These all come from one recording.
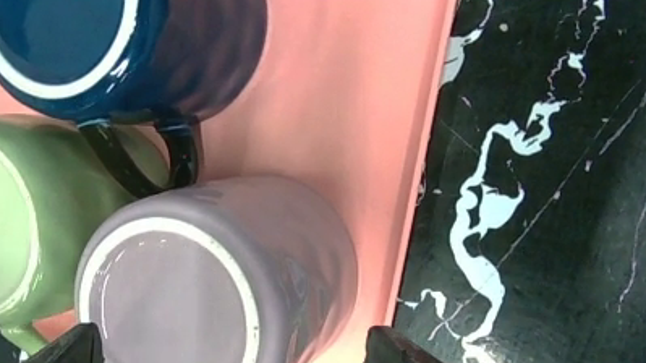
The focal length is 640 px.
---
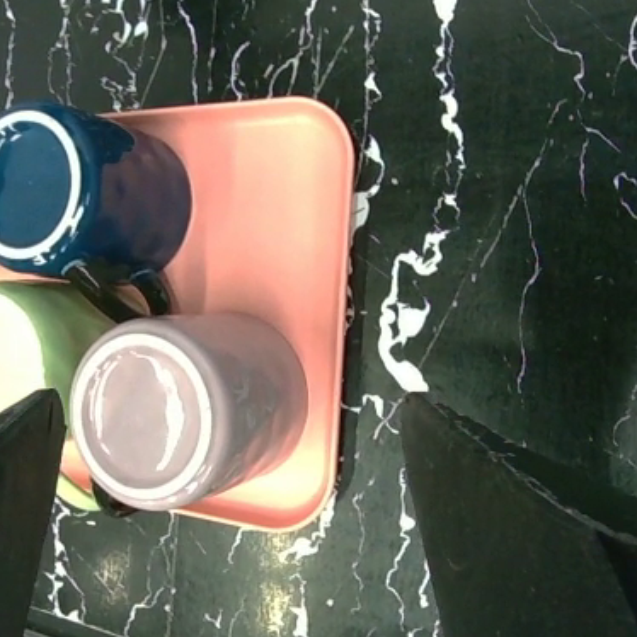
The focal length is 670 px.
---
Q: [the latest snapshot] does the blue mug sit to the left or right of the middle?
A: left
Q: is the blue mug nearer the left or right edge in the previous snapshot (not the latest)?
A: left
